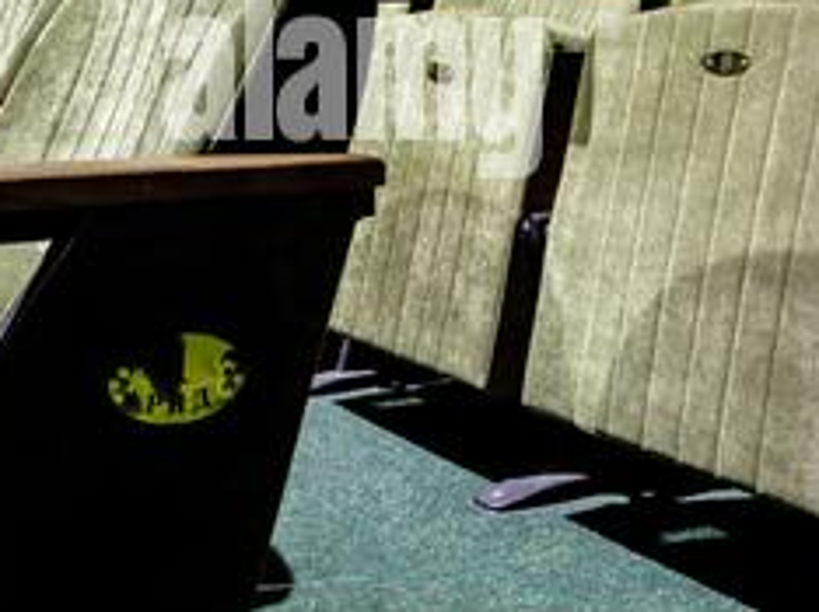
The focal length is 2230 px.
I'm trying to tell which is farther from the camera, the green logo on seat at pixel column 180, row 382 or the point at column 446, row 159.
point at column 446, row 159
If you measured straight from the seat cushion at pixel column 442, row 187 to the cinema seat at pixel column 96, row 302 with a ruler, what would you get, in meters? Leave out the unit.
1.01
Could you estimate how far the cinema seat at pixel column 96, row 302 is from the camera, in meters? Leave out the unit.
1.66
